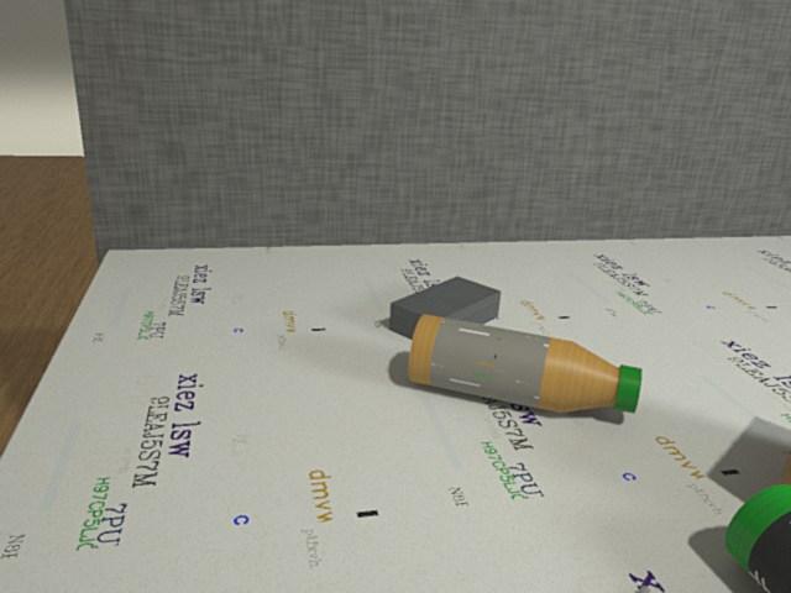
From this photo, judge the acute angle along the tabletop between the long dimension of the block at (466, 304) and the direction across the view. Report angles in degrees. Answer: 49°
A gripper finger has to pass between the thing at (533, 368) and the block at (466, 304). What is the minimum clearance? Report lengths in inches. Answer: 0.9 inches
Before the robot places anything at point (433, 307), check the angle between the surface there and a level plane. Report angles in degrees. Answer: 0°
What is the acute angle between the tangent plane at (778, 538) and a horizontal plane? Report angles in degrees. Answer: 52°
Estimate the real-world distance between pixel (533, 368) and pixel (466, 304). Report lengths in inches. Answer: 5.1 inches
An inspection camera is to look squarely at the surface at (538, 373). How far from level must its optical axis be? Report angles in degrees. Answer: 24°
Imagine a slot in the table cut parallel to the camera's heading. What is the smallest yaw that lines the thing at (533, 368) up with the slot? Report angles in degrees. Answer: 73°
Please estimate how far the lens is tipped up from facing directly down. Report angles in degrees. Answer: 67°
